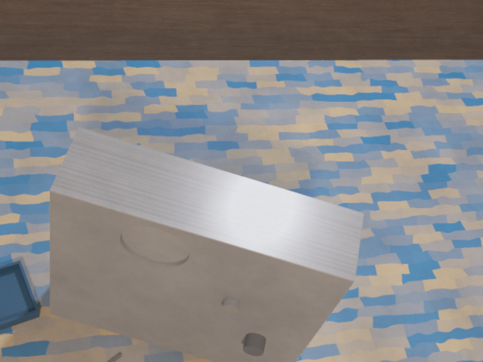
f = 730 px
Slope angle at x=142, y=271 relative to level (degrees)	90
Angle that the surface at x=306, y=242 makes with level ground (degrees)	0
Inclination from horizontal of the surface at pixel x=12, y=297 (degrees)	0
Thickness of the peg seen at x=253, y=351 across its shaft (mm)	15
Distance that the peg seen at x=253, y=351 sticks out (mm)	11
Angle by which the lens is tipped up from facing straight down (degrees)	37
